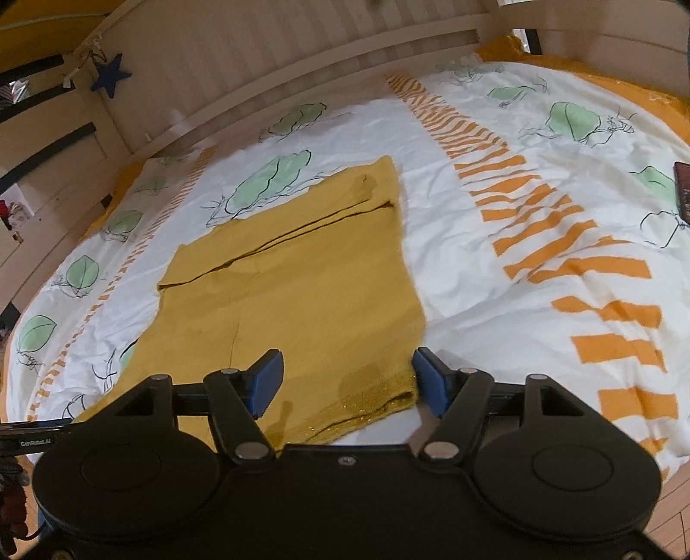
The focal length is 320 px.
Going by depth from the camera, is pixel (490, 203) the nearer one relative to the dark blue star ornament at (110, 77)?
yes
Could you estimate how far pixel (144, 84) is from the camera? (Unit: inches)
43.5 in
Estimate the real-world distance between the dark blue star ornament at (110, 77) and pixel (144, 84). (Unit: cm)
21.6 cm
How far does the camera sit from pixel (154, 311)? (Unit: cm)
44.0 cm
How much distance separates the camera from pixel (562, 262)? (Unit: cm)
17.4 cm
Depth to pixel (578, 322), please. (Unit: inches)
5.0 in
